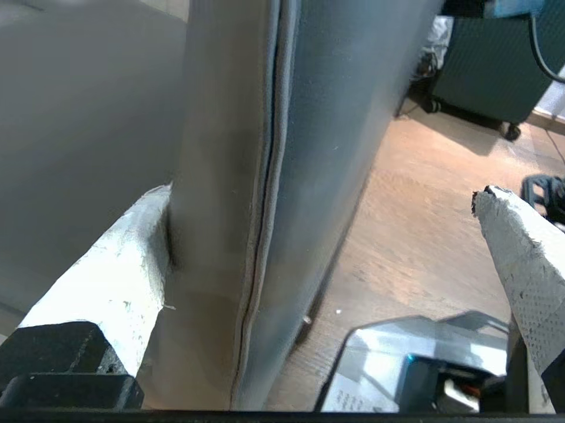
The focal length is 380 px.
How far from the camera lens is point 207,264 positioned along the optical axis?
0.108 metres

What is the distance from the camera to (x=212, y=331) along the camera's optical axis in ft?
0.413

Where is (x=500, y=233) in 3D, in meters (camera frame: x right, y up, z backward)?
(0.067, -0.007, -0.115)

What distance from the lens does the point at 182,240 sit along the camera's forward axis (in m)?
0.110

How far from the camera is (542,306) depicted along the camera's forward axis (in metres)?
0.092

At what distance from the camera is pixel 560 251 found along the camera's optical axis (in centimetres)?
9.4

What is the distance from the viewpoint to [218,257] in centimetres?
10.6

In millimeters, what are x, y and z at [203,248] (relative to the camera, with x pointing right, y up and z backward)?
(-22, -10, -107)

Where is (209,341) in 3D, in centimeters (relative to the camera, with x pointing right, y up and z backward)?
(-2.5, -4.4, -13.1)

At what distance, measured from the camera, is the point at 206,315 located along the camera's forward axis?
0.402 feet

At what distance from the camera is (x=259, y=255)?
104 millimetres

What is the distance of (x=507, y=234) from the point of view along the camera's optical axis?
0.111 meters
